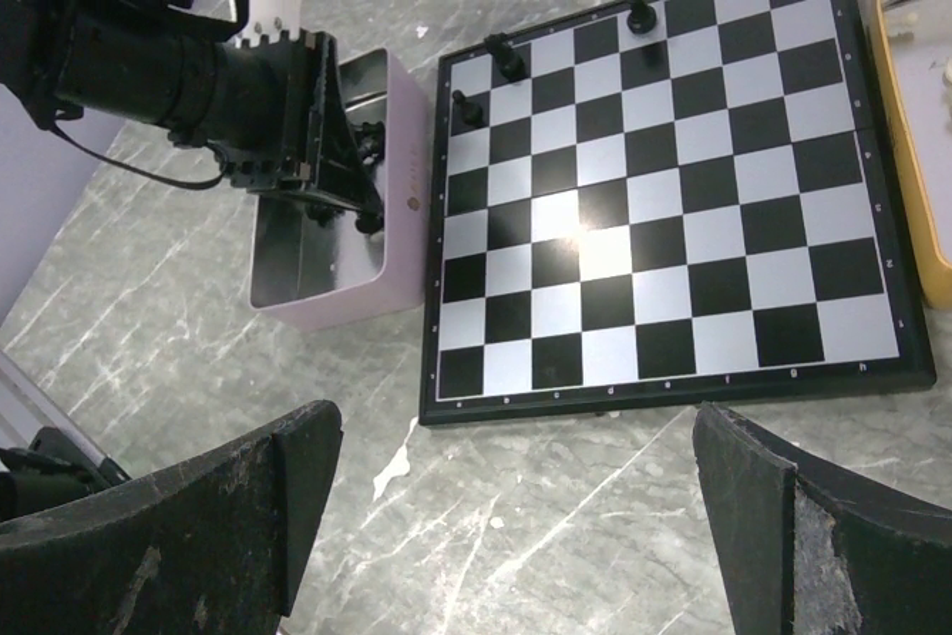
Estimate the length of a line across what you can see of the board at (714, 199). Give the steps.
Real size ≈ 28.1 cm
Opposite edges: (430, 220), (894, 186)
Size in the image = √((894 − 430)² + (220 − 186)²) = 465 px
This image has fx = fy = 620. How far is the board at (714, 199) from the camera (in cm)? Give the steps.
Distance from the camera = focal length × real size / size in the image = 620 × 28.1 / 465 = 37.5 cm
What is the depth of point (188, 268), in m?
0.539
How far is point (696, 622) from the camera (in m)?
0.310
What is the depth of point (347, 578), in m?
0.391
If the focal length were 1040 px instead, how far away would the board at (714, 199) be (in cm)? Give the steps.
Distance from the camera = focal length × real size / size in the image = 1040 × 28.1 / 465 = 62.8 cm
